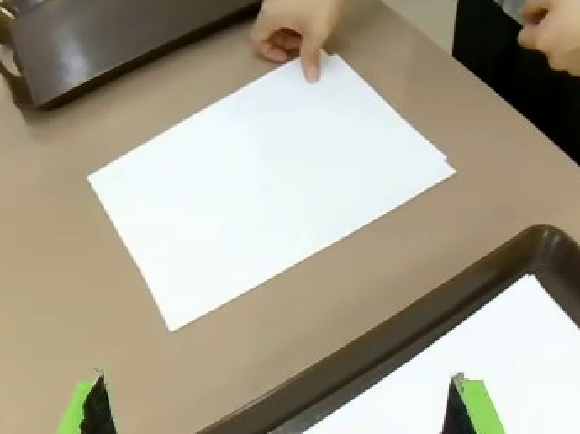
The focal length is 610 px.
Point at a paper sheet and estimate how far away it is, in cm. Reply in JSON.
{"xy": [283, 169], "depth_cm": 57.9}
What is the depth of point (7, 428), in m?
0.465
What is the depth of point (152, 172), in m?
0.601
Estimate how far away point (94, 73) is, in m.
0.670
